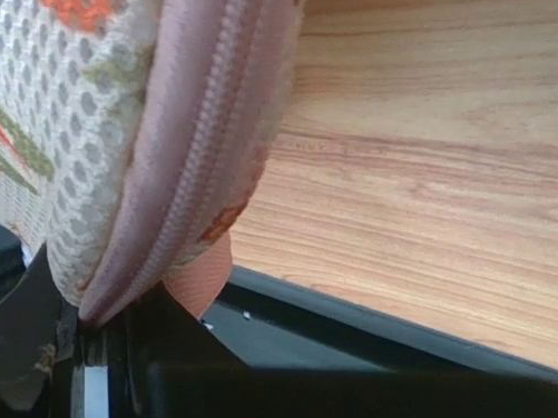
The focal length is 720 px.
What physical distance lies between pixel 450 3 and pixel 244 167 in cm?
7.0

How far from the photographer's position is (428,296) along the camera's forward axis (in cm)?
20.7

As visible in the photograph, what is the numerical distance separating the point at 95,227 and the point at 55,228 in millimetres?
10

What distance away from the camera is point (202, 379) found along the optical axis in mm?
35

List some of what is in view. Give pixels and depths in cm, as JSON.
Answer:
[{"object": "pink zip edging", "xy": [221, 92], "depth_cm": 7.6}]

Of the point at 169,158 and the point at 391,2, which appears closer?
the point at 169,158

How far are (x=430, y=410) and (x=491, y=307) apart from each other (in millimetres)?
165

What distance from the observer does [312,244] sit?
224 millimetres

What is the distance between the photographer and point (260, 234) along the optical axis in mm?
239

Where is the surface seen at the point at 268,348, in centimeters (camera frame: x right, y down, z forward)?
(-0.6, 5.4, 29.2)

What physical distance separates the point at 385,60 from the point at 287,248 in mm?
92

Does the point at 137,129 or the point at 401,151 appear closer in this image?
the point at 137,129

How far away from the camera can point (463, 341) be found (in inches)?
8.42

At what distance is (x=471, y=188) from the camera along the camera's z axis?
169 mm

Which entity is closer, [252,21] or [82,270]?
[252,21]

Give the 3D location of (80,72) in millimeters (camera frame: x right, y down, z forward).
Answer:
(-22, -15, 78)

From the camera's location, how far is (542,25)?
0.131m

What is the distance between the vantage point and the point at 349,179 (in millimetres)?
192
